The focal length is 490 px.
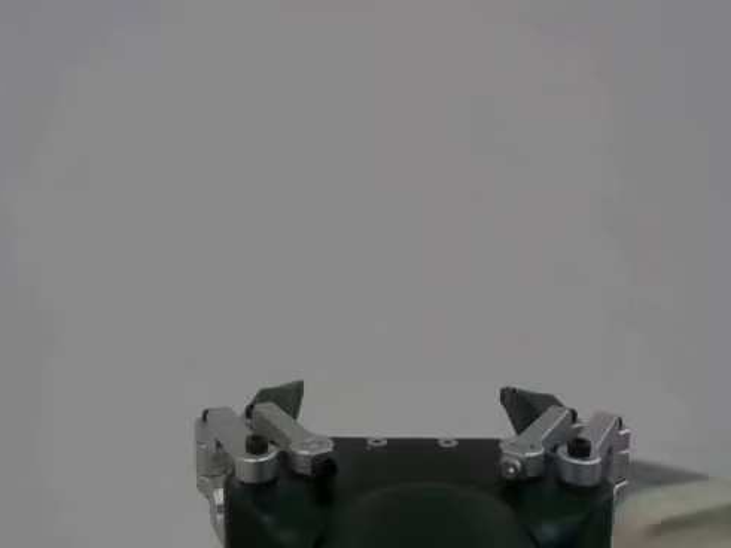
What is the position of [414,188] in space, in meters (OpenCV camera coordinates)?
(0.041, -0.070, 0.402)

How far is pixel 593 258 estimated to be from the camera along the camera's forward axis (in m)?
0.422

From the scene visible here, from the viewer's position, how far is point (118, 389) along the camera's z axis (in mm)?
415

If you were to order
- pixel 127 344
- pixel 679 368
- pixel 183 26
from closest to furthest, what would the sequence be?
pixel 183 26, pixel 127 344, pixel 679 368

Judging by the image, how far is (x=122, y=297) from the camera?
1.316 ft

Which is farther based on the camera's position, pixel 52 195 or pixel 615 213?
pixel 615 213

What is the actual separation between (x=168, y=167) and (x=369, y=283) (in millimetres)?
184

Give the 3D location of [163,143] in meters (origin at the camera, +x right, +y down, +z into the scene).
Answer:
(-0.156, -0.101, 0.382)

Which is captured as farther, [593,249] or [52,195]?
[593,249]

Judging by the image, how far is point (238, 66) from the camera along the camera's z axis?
37.5 cm

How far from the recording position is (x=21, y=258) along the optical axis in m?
0.389

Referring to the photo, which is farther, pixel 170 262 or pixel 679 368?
pixel 679 368

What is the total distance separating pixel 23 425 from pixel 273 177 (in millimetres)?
297

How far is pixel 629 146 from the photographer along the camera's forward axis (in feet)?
1.334

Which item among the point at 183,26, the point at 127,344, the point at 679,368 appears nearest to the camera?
the point at 183,26

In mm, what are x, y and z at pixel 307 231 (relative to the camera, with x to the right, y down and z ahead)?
(-47, -35, 403)

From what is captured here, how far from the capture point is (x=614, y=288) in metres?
0.428

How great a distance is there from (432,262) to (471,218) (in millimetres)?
49

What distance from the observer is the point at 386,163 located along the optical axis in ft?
1.302

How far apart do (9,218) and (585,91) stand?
46.9cm

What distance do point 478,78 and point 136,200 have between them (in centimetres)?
28.8

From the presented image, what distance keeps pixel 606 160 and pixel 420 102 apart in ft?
0.545

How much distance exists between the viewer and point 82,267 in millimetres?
394
